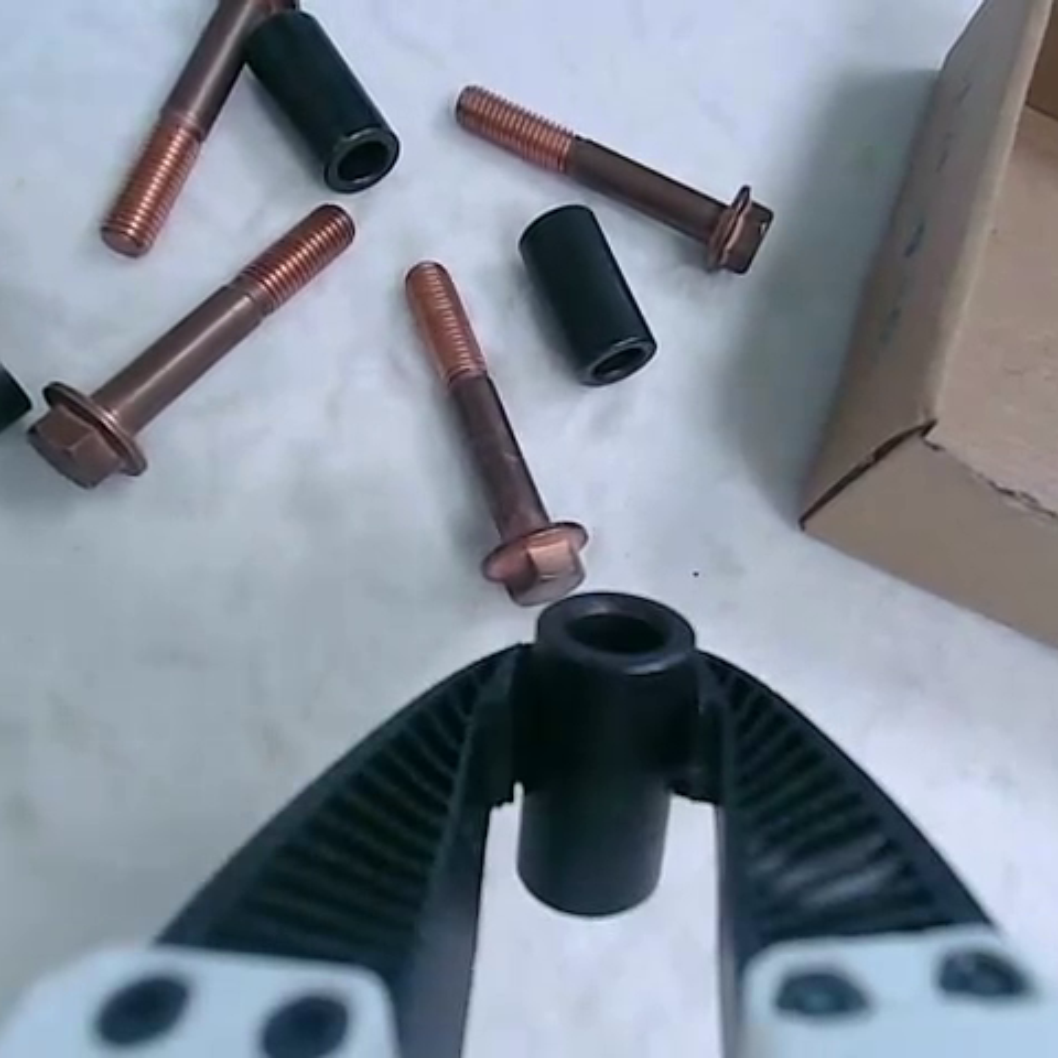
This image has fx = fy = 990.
Q1. how wide the sleeve is?
A1. Around 0.6 inches.

Q2. Whats the length of the sleeve
A2. Around 1.5 inches.

Q3. please estimate depth for the bolt
A3. Around 7.6 inches.

Q4. Guess how far the sleeve is from the lens.
A4. Around 8.0 inches.

